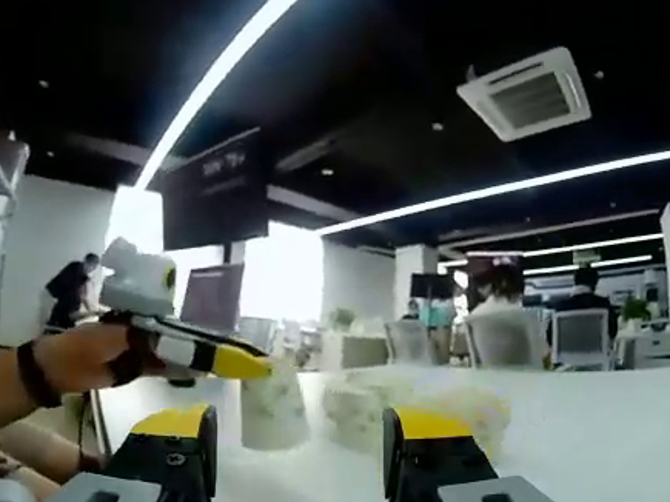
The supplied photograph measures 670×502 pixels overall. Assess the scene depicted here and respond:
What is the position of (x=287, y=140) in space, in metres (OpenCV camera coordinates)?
(-0.522, -1.267, 3.570)

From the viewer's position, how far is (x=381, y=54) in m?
2.264

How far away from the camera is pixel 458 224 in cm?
533.8

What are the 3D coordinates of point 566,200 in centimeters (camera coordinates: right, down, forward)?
(351.3, -77.4, 399.4)

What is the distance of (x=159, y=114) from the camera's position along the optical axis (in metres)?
2.930

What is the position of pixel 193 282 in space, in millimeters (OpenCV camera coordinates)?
(-566, 125, 1220)

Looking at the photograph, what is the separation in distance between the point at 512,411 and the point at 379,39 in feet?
8.161

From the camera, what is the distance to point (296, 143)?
142.19 inches

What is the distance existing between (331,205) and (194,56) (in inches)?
130.37

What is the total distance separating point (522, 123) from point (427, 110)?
93.7 centimetres

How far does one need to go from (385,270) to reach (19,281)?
6260 millimetres

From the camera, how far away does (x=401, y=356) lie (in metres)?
2.291

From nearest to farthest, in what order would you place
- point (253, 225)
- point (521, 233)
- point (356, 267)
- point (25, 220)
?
point (253, 225), point (25, 220), point (521, 233), point (356, 267)

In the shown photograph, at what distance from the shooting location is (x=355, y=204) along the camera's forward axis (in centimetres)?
514.8

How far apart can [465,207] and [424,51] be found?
9.812ft

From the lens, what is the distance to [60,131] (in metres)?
2.725

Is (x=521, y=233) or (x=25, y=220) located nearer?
(x=25, y=220)

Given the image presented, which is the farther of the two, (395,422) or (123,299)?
(123,299)

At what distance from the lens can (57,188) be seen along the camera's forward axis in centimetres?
354.9

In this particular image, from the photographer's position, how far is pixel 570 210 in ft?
13.674

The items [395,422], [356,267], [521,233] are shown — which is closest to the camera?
[395,422]

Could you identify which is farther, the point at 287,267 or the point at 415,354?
the point at 287,267

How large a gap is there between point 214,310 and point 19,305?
4.214 m
